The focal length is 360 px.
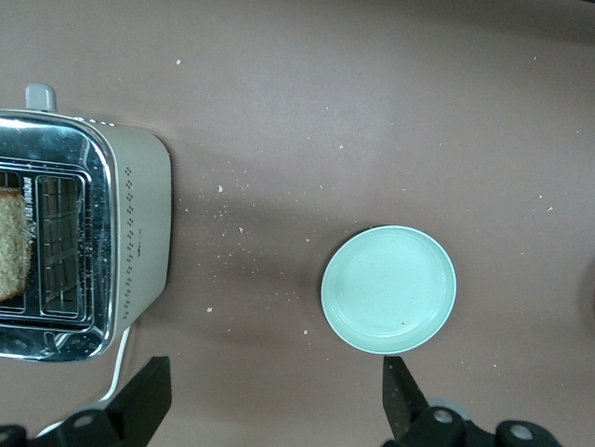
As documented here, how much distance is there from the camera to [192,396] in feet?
1.901

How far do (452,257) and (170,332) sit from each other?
447 millimetres

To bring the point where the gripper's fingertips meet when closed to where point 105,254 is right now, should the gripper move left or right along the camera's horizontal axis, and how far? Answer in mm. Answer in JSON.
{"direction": "left", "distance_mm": 178}

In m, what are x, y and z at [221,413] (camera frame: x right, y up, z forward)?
(-0.129, -0.304, 0.587)

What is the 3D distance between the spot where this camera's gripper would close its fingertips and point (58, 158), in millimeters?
291

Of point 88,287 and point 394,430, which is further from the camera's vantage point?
point 88,287

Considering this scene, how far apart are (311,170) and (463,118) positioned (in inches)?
8.84

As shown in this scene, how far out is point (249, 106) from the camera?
0.494m

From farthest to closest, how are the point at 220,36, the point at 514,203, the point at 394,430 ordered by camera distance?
the point at 514,203 → the point at 220,36 → the point at 394,430

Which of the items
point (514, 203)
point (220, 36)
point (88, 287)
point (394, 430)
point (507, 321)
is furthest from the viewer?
point (507, 321)

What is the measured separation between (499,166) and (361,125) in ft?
0.690

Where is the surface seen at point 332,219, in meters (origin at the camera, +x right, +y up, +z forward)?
(0.046, 0.012, 0.527)

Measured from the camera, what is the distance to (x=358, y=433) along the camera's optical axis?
0.599m

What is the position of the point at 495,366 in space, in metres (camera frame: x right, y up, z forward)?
(0.315, -0.225, 0.579)

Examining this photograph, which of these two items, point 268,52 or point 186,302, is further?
point 186,302

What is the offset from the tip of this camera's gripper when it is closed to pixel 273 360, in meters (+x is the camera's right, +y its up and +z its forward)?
(-0.032, -0.149, 0.406)

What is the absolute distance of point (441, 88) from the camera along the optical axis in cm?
49.4

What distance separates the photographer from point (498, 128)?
506 mm

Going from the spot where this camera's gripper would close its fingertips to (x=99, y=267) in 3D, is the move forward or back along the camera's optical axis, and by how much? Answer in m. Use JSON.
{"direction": "forward", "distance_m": 0.182}

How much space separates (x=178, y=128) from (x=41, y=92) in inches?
6.47

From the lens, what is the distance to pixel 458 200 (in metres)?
0.525

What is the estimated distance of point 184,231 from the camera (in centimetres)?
52.6

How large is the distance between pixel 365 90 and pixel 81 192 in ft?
1.209

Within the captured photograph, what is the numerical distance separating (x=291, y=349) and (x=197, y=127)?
362 millimetres

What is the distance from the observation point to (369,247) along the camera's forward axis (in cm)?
52.8

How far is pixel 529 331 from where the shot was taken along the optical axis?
0.568 m

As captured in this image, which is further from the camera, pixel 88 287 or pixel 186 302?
pixel 186 302
